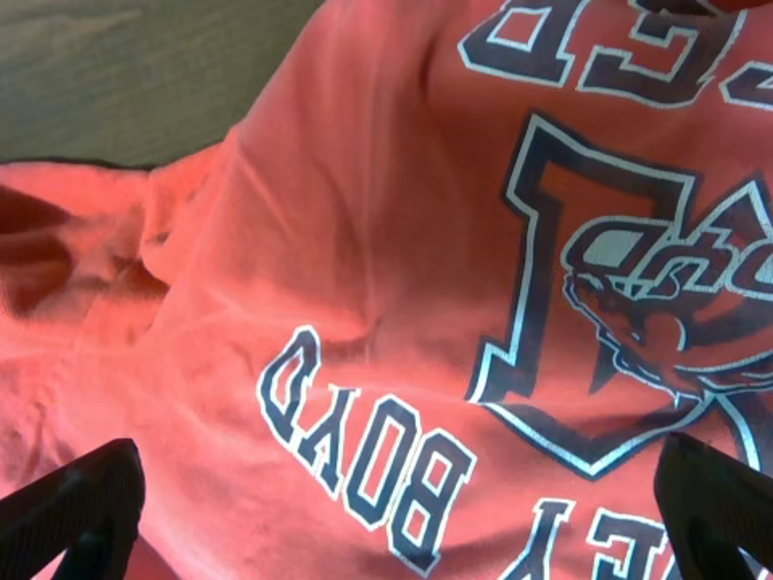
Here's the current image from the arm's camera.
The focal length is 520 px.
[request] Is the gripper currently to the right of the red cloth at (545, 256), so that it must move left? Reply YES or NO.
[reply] NO
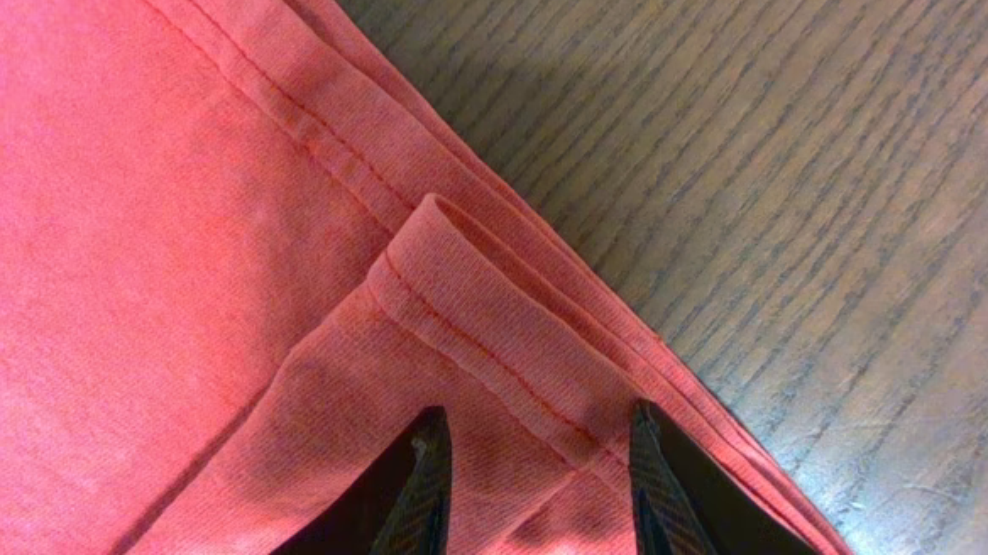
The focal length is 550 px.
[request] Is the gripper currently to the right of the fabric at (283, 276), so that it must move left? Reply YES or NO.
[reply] YES
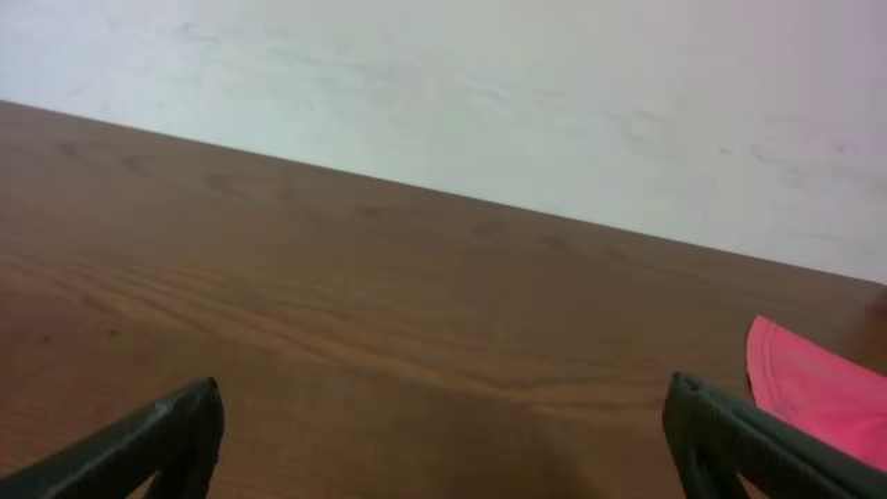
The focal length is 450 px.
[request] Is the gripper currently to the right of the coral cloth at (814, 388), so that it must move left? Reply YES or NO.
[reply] NO
